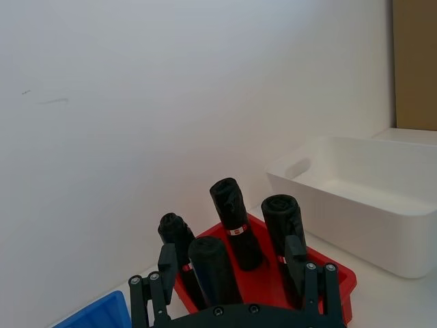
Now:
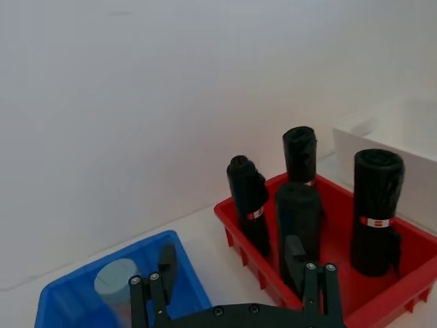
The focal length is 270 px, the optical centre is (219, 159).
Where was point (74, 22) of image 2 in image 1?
[13, 113]
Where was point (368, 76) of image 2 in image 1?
[297, 120]
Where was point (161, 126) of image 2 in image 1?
[106, 191]
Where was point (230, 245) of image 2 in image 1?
[180, 297]
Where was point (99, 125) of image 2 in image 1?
[45, 198]
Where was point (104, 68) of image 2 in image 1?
[46, 148]
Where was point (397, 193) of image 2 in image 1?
[299, 232]
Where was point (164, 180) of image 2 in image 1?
[115, 240]
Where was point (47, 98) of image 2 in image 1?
out of view
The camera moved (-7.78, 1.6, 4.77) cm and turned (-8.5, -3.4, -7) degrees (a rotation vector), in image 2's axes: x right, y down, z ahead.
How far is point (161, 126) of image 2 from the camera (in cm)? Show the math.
Same point in image 1: (106, 191)
Lens distortion: small
With the camera's turn undone = (106, 191) rotated by (8.5, 3.4, 7) degrees = (124, 138)
Parallax in x = 124 - 161 = -37 px
Pixels from centre = 124 - 219 = -95 px
Depth = (focal length * move right - pixels from centre * move ahead) / parallax = (270 * (-7.78) - (-95) * 4.77) / (-37) = (-2100.6 - (-453.15)) / (-37) = -1647.45 / (-37) = 44.5 cm
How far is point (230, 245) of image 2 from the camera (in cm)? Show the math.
Same point in image 1: (180, 297)
Lens distortion: small
With the camera's turn undone = (180, 297) rotated by (8.5, 3.4, 7) degrees = (185, 245)
Parallax in x = 185 - 230 = -45 px
Pixels from centre = 185 - 219 = -34 px
Depth = (focal length * move right - pixels from centre * move ahead) / parallax = (270 * (-7.78) - (-34) * 4.77) / (-45) = (-2100.6 - (-162.18)) / (-45) = -1938.42 / (-45) = 43.1 cm
